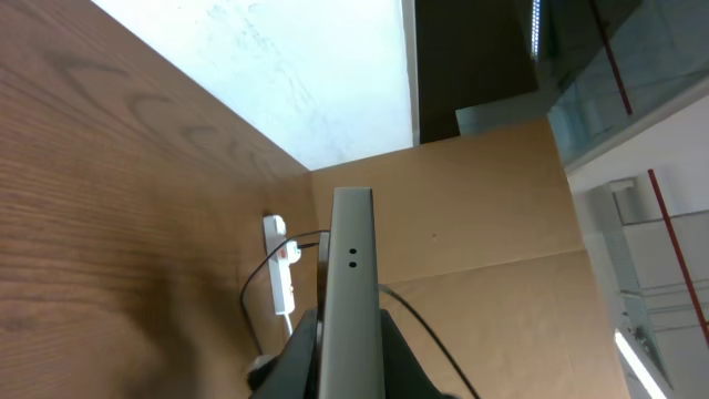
The surface at (394, 261) sits 1.090 m from the camera.
The surface at (181, 48) sits 0.520 m from the camera.
The surface at (476, 77) sits 0.914 m from the camera.
The surface at (534, 345) sits 0.983 m from the camera.
